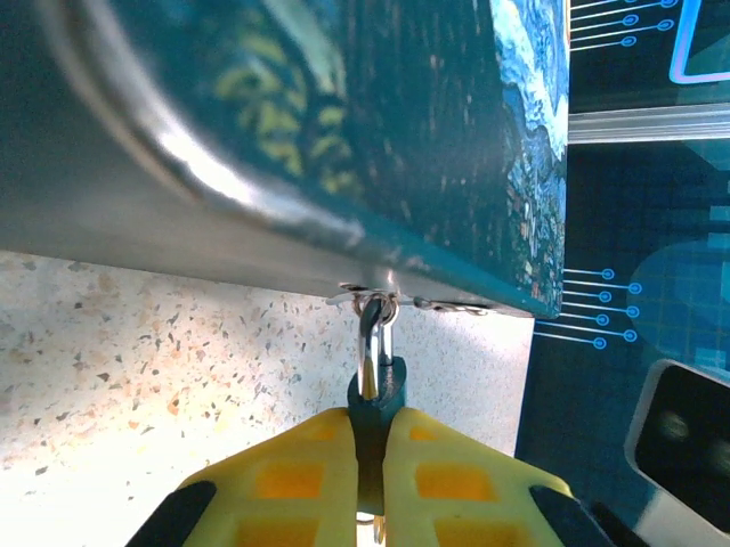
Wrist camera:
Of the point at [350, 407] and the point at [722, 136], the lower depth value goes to the point at [350, 407].
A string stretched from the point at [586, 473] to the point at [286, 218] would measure 73.5 centimeters.
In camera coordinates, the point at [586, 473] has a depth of 63.2 centimeters.
